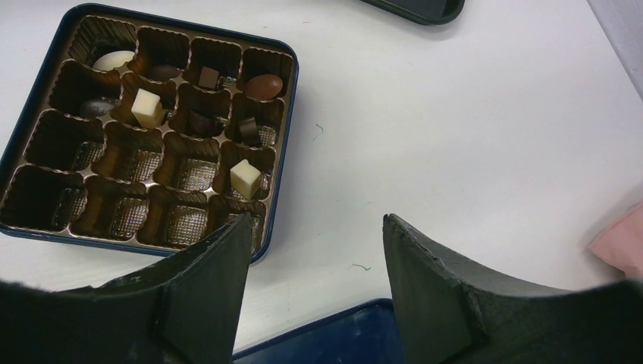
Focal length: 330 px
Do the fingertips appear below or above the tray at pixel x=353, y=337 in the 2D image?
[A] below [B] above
[B] above

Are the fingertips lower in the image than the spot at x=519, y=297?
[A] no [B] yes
[A] no

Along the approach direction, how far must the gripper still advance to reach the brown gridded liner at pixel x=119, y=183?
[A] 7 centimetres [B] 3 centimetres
[A] 7 centimetres

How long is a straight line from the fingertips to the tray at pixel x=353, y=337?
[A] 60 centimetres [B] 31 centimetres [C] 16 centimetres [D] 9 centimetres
[C] 16 centimetres

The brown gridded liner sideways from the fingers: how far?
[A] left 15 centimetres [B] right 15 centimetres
[A] left 15 centimetres

